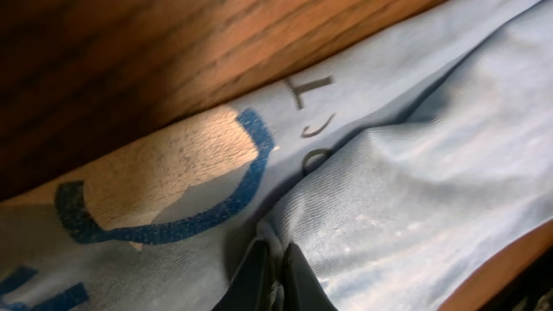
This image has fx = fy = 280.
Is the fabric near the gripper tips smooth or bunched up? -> Bunched up
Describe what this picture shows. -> A dark gripper is at a bunched-up piece of light grey fabric with dark printed markings, lying on a brown wooden surface.
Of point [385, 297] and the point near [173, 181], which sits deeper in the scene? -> Point [385, 297].
